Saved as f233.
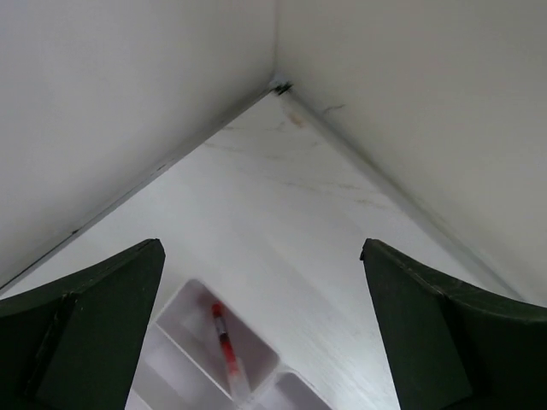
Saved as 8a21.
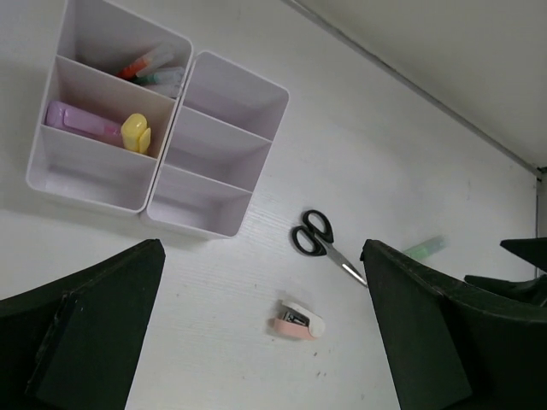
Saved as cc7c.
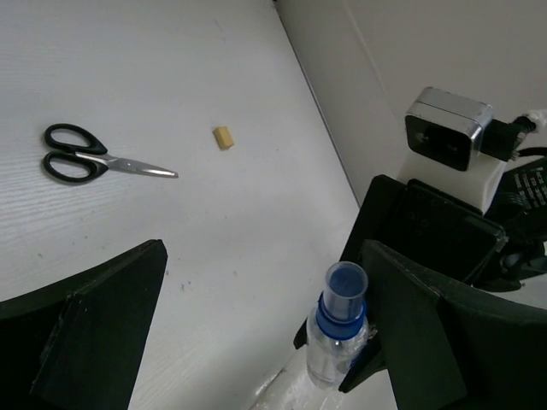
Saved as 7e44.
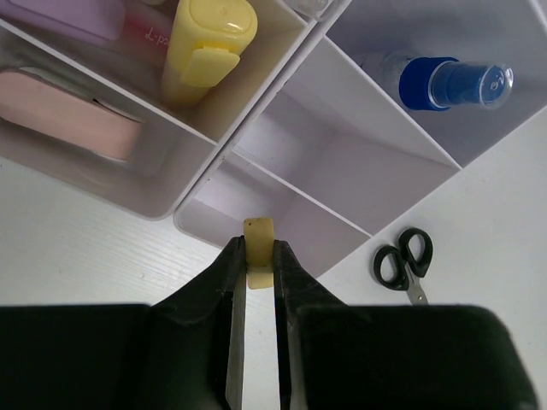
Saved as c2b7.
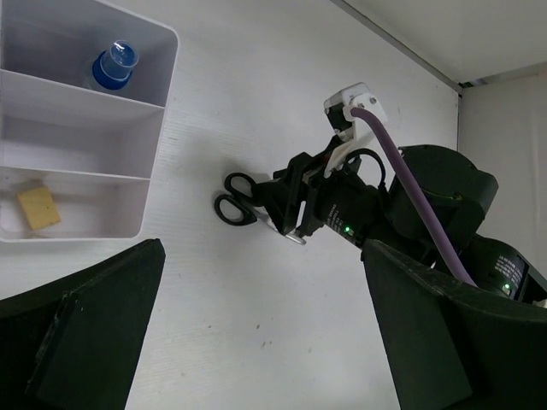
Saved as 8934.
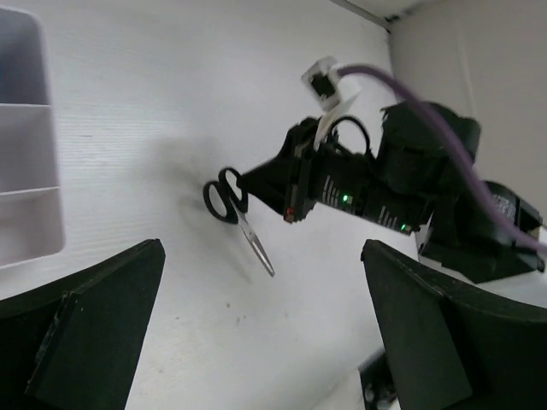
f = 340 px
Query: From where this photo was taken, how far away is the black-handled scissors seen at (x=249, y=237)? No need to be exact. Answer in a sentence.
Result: The range from the camera to the black-handled scissors seen at (x=249, y=237) is 44 centimeters.
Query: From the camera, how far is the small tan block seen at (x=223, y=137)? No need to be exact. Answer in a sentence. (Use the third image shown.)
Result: Seen from the camera, the small tan block seen at (x=223, y=137) lies at a depth of 52 centimeters.
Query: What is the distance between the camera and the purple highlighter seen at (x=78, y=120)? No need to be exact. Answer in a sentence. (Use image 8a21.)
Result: The camera sees the purple highlighter seen at (x=78, y=120) at a depth of 28 centimeters.
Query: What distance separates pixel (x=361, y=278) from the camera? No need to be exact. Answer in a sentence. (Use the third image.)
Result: Seen from the camera, pixel (x=361, y=278) lies at a depth of 14 centimeters.
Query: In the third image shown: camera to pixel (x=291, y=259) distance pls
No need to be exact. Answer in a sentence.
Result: Seen from the camera, pixel (x=291, y=259) lies at a depth of 58 centimeters.
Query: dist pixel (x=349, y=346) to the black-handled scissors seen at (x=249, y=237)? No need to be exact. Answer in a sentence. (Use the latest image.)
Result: distance from pixel (x=349, y=346) to the black-handled scissors seen at (x=249, y=237) is roughly 31 centimeters
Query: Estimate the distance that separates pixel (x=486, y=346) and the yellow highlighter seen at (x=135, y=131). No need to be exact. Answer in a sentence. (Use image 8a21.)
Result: As the crow flies, pixel (x=486, y=346) to the yellow highlighter seen at (x=135, y=131) is 27 centimeters.
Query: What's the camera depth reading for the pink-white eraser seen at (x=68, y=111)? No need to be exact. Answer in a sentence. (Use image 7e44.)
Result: Looking through the camera, the pink-white eraser seen at (x=68, y=111) is about 15 centimeters away.
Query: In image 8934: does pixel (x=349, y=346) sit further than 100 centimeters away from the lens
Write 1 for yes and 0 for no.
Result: 0
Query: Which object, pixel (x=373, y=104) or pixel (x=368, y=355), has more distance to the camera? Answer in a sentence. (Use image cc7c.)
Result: Of pixel (x=373, y=104) and pixel (x=368, y=355), the one farther from the camera is pixel (x=373, y=104).
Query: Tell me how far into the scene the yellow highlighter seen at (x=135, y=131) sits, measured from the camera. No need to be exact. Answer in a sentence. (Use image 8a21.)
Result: The yellow highlighter seen at (x=135, y=131) is at a depth of 27 centimeters.
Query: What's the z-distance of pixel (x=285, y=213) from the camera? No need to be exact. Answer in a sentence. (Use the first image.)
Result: Along the camera's viewing axis, pixel (x=285, y=213) is 42 centimeters out.
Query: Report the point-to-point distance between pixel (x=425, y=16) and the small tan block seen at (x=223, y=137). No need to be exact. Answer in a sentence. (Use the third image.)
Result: The real-world distance between pixel (x=425, y=16) and the small tan block seen at (x=223, y=137) is approximately 55 centimeters.
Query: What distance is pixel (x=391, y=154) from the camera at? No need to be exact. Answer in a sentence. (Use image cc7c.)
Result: The range from the camera to pixel (x=391, y=154) is 85 centimeters.
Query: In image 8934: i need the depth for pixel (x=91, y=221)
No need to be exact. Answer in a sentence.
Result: Seen from the camera, pixel (x=91, y=221) lies at a depth of 32 centimeters.
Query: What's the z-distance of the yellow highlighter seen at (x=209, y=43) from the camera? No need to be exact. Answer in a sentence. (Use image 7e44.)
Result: The yellow highlighter seen at (x=209, y=43) is at a depth of 10 centimeters.
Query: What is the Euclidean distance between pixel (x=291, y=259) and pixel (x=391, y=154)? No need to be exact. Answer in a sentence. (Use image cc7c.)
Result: The direct distance between pixel (x=291, y=259) and pixel (x=391, y=154) works out to 44 centimeters.
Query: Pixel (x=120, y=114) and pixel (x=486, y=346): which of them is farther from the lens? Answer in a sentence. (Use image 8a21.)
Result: Looking at pixel (x=120, y=114) and pixel (x=486, y=346), the one further back is pixel (x=120, y=114).
